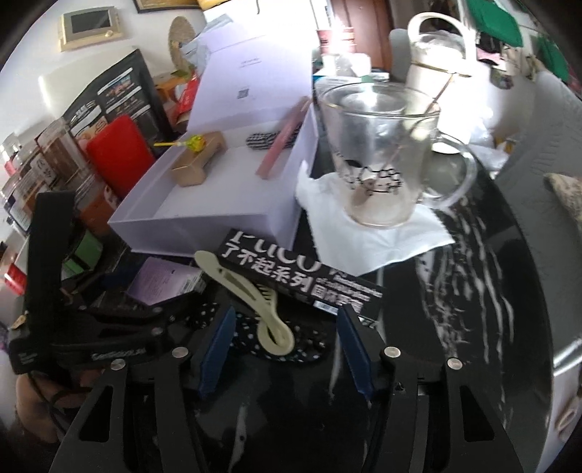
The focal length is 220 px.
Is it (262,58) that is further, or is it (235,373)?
(262,58)

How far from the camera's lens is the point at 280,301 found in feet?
0.548

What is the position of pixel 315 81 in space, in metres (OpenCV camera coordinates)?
(0.060, -0.340, 0.361)

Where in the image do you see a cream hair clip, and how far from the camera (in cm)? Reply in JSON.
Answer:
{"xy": [247, 287], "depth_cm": 15.6}

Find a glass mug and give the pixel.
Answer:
(381, 156)

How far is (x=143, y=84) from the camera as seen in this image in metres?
0.280

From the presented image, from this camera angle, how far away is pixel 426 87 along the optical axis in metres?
0.171

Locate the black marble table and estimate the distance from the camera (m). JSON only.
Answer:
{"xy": [454, 327], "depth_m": 0.119}

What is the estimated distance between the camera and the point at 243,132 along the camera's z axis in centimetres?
31.8

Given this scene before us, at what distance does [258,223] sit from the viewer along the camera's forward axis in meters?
0.152

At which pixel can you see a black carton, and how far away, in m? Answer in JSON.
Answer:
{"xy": [301, 277], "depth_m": 0.140}

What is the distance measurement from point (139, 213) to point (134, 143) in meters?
0.138

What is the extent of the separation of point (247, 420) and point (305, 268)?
4.48 inches

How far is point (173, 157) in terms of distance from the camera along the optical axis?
30.6 centimetres

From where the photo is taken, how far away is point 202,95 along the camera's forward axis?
32.1 centimetres

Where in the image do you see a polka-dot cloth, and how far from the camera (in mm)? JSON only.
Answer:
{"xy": [309, 347], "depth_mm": 134}

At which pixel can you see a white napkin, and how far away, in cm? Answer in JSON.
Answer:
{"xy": [381, 243], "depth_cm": 17.4}

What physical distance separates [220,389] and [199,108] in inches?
16.13

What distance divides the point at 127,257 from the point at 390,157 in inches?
12.57

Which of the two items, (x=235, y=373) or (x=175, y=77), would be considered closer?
(x=235, y=373)

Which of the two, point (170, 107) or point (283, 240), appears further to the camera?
point (170, 107)

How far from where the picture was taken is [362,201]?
0.163m

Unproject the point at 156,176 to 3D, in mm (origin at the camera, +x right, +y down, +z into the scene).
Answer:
(-191, -106, 279)
